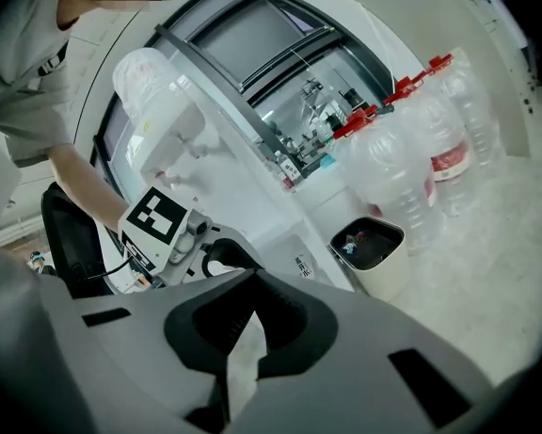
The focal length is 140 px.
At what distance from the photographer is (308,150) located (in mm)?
1030

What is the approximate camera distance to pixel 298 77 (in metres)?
0.794

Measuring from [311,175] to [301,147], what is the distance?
0.417 metres

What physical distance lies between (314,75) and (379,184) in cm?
115.5

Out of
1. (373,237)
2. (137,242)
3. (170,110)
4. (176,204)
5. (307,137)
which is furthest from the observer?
(307,137)

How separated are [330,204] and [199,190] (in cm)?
51.6

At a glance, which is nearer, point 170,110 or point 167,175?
point 170,110

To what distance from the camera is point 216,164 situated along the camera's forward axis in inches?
11.40

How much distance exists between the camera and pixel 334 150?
456mm

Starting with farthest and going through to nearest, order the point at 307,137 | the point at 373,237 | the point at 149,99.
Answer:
the point at 307,137 → the point at 373,237 → the point at 149,99

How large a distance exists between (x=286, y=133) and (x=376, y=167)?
85.2cm

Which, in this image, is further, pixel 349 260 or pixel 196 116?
pixel 349 260

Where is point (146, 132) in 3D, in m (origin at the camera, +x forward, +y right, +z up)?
(0.242, -0.313, 0.210)

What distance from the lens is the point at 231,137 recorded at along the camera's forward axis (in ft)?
0.805

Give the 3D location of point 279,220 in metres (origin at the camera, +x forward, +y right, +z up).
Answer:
(0.294, 0.019, -0.008)

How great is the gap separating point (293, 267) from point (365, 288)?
24.1 cm

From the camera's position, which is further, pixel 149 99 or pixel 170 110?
pixel 149 99

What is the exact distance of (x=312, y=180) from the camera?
0.662 meters

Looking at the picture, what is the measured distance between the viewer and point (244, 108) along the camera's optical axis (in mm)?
726

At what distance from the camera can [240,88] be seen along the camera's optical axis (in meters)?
0.689

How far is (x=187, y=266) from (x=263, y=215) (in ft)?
0.641

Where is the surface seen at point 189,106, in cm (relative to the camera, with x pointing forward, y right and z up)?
(22.3, -17.2, 23.5)

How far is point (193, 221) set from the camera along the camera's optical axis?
15.4 cm
